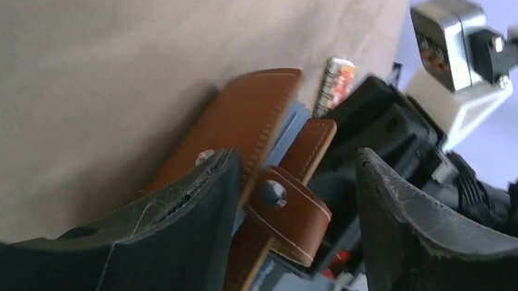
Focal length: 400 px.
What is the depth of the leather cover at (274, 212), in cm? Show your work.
Physical span ≈ 3.0 cm
Edges: (249, 201), (323, 233)
Span in the image = sqrt((323 - 249)^2 + (233 - 201)^2) = 81 px
Depth = focal length * physical span / span in the image = 400 * 3.0 / 81 = 14.8 cm
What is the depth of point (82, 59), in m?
0.137
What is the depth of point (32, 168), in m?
0.132
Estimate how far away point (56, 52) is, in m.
0.127
